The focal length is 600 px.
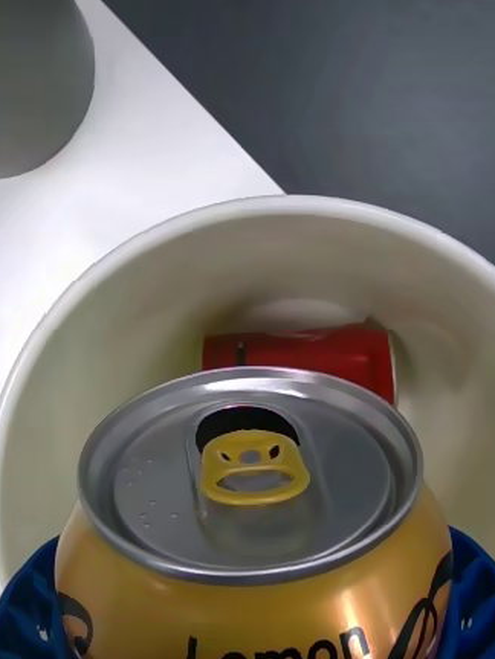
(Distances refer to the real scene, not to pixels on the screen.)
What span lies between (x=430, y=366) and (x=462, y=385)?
50 millimetres

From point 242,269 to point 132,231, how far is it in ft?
0.598

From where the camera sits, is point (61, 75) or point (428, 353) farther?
point (61, 75)

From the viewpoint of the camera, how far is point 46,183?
0.448m

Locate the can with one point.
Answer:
[252,606]

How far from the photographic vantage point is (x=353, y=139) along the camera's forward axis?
110.1 centimetres

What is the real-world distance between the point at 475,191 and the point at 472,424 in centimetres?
89.3

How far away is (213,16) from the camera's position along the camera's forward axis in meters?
1.123

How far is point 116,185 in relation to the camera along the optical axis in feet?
1.446

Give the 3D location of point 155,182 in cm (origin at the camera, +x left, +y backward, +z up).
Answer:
(6.7, -43.7, 10.7)

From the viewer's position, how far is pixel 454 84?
1.089 m

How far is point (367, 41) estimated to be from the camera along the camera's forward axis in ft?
3.603

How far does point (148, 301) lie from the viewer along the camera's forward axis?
258 mm

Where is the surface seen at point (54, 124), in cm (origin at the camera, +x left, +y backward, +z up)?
(13.0, -40.5, 13.8)

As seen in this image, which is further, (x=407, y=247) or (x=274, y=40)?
(x=274, y=40)

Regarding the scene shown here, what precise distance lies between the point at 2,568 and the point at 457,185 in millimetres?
1060

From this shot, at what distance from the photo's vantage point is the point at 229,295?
34.3 centimetres

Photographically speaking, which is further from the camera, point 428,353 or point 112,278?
point 428,353
